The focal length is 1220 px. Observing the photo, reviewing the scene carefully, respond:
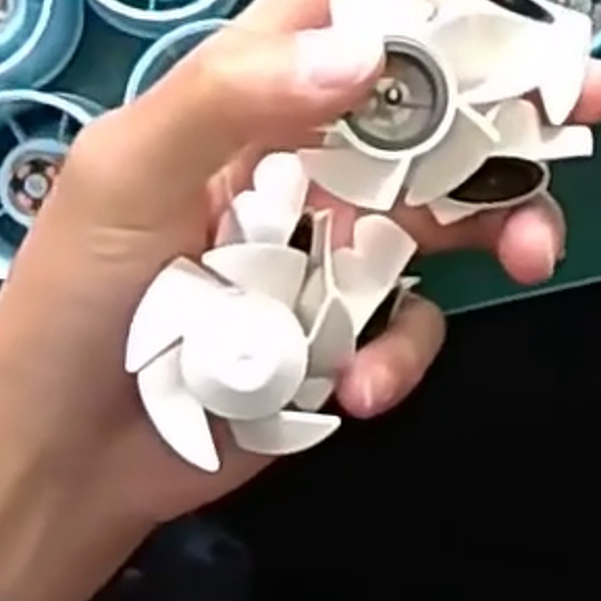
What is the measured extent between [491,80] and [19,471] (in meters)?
0.132

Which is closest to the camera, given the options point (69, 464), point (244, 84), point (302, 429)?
point (244, 84)

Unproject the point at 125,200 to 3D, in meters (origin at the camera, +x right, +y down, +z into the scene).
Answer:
(-0.034, -0.019, 0.237)

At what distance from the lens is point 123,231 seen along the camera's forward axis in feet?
0.787

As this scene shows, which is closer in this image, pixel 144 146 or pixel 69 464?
pixel 144 146

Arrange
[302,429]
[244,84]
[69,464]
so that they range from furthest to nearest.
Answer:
[69,464]
[302,429]
[244,84]

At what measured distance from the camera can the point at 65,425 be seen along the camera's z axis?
0.875 ft

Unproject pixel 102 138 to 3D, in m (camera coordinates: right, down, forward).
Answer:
(-0.038, -0.031, 0.236)

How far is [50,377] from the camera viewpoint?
0.847 ft

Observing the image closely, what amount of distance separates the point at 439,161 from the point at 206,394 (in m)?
0.066

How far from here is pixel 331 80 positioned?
225 mm

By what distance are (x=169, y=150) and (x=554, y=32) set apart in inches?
3.44

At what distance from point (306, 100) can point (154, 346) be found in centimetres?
5.6

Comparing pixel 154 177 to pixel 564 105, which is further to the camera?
pixel 564 105

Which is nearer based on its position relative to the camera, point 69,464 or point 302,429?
point 302,429

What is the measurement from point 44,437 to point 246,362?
0.185 ft

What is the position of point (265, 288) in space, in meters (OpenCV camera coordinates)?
(-0.007, -0.003, 0.246)

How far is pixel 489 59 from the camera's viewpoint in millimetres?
247

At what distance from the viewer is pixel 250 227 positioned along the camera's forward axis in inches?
9.90

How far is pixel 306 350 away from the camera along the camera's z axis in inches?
9.59

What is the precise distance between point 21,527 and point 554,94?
0.497 ft

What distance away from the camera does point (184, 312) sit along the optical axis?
0.793ft

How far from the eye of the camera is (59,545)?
287 millimetres
